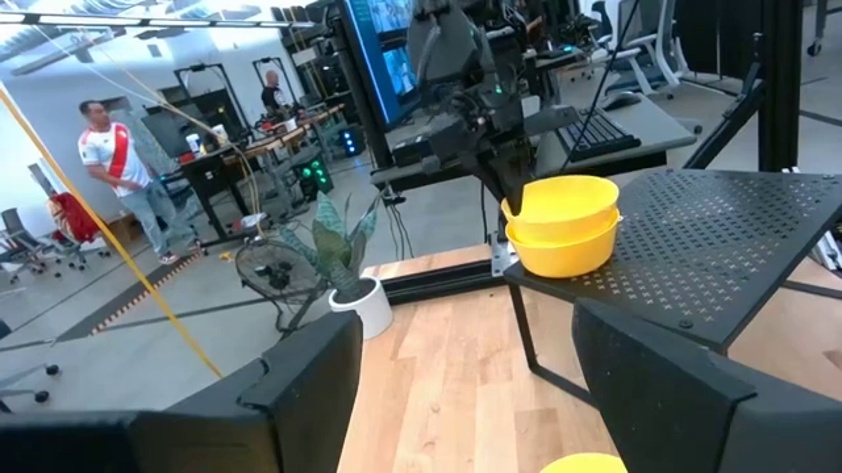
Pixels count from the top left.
How far forward along the gripper's pointing direction does the black perforated stand @ (724, 227) sit relative to the gripper's fingertips in inches? Answer: Roughly 12.5 inches.
How far left or right of the fingertips is the yellow bowl @ (571, 195) in inches? Answer: 6.2 inches to the right or so.
Where is the black perforated stand @ (724, 227) left-right relative to the gripper fingers, and how far in inches? Answer: 11.7 inches to the right, roughly.
How far forward of the tool tip is the yellow bowl @ (571, 195), along the tool axis in inches? Answer: Around 15.1 inches forward.
